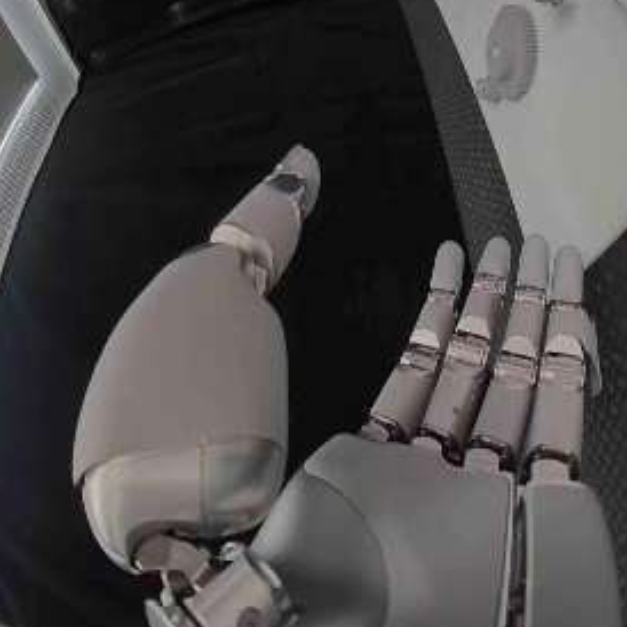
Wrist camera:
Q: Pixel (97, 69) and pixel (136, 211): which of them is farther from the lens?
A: Pixel (97, 69)
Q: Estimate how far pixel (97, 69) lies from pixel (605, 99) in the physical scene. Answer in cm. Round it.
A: 189cm
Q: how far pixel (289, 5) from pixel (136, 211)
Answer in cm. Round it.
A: 91cm
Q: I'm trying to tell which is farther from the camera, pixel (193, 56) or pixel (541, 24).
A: Pixel (193, 56)
